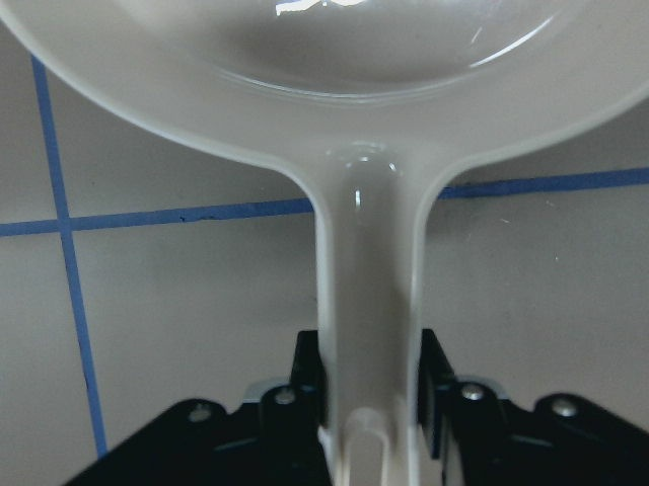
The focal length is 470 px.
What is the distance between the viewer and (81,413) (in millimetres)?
377

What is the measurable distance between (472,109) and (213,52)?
9.5 cm

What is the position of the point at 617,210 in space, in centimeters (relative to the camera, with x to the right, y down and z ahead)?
(17.9, -2.0, 29.7)

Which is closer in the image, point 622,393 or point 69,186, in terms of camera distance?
point 622,393

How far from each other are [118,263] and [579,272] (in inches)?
12.71

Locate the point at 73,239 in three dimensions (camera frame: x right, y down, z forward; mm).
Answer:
(-195, -2, 355)

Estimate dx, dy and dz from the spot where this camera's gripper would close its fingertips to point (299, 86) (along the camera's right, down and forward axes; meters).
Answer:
(-0.024, -0.097, 0.020)

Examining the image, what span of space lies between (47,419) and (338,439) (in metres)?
0.346

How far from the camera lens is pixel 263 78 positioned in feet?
0.582

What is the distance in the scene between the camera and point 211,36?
6.73 inches

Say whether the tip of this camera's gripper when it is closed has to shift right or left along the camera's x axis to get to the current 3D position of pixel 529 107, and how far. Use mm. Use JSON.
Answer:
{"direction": "right", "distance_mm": 51}

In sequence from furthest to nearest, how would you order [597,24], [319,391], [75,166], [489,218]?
[75,166]
[489,218]
[597,24]
[319,391]

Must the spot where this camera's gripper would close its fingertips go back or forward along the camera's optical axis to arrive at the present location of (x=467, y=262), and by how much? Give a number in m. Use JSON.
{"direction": "forward", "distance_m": 0.156}

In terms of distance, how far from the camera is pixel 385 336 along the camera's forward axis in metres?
0.148

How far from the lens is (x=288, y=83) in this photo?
17.8 centimetres

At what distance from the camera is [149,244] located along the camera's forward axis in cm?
34.7

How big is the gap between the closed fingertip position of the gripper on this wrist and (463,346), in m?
0.185

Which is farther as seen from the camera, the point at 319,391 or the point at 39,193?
the point at 39,193

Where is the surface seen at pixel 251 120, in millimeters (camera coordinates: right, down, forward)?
(-27, -40, 156)

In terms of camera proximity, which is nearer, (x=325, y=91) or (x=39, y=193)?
(x=325, y=91)

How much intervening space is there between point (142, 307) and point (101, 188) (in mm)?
92

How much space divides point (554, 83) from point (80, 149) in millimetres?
319

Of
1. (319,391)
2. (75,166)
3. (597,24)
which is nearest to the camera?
(319,391)

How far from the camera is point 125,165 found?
0.341 metres

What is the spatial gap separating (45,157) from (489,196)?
31.9 cm

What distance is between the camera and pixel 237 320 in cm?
34.5

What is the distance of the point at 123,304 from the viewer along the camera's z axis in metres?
0.357
